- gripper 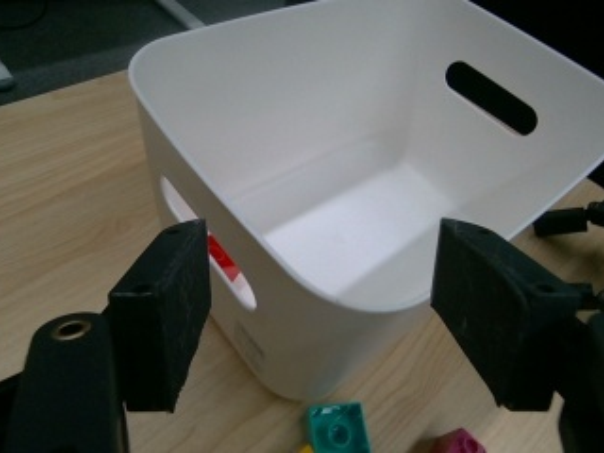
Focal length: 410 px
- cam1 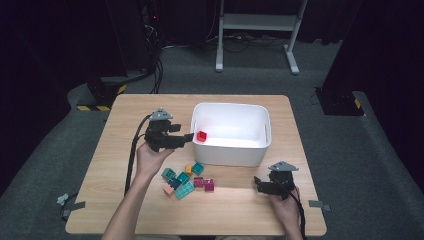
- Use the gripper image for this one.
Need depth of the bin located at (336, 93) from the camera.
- 33.6 centimeters
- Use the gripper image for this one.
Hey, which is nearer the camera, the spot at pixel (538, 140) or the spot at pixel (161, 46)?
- the spot at pixel (161, 46)
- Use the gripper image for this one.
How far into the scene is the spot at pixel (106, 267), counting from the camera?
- 28.2 centimeters
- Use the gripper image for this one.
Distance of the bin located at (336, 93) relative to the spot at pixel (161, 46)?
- 16.7 centimeters
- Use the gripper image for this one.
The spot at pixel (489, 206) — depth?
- 34.6 centimeters
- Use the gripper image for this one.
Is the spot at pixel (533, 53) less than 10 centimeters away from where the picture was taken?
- no
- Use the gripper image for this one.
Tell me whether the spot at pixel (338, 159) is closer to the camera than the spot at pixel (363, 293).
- no
